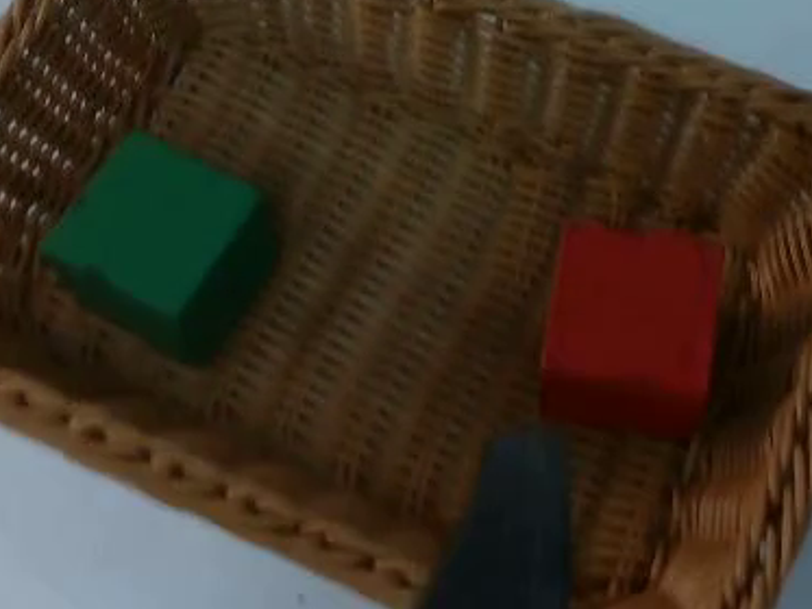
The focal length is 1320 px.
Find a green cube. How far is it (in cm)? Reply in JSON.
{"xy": [164, 249], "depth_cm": 40.3}
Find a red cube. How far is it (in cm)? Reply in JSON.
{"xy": [634, 307], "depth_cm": 39.0}
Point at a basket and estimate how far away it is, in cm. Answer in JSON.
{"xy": [425, 114], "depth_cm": 47.9}
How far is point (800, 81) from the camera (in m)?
0.496
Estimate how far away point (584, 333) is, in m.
0.387
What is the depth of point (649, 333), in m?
0.386
